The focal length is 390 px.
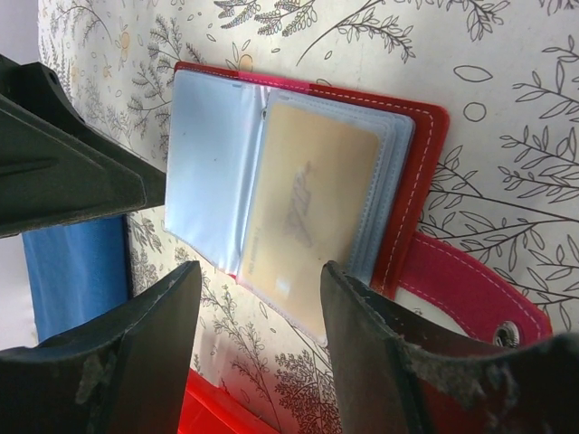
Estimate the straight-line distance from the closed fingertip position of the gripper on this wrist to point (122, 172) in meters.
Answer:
0.066

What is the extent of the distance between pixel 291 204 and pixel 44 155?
0.324ft

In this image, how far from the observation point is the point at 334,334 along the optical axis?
0.123 m

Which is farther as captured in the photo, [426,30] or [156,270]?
[156,270]

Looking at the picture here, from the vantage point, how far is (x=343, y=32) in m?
0.149

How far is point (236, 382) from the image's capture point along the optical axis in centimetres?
22.4

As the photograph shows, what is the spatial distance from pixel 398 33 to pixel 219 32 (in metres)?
0.102

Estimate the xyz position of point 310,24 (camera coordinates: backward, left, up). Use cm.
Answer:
(-15.9, -0.8, 7.7)

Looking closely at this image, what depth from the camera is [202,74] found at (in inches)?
7.70

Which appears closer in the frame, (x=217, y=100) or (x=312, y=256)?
(x=312, y=256)

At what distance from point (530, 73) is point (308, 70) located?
0.080 m

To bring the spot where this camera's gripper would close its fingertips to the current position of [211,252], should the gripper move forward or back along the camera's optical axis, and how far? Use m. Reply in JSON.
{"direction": "forward", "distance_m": 0.056}

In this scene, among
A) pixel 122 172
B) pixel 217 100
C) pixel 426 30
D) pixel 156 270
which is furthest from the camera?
pixel 156 270

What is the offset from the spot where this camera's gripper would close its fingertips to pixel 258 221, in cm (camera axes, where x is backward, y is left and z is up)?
(-3.1, 0.3, 1.8)

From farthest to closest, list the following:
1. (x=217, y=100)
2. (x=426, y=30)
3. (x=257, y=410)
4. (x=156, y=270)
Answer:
1. (x=156, y=270)
2. (x=257, y=410)
3. (x=217, y=100)
4. (x=426, y=30)

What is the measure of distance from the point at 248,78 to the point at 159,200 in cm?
9.3

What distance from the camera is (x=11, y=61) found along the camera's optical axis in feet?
0.708

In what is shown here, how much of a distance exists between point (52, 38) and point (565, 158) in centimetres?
45.6

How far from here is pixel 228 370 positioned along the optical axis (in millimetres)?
229

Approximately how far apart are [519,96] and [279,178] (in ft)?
0.291

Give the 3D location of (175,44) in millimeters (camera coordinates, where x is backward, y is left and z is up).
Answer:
(-227, 67, 102)

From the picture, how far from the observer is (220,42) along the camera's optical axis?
19.9 cm

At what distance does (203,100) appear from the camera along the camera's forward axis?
0.195m

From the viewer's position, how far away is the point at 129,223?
0.302 m

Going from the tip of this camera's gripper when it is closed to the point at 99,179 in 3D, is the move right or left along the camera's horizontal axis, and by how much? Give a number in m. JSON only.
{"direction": "left", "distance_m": 0.063}

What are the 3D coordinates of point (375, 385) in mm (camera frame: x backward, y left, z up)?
(-79, -17, -34)

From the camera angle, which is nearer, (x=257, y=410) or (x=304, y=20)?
(x=304, y=20)
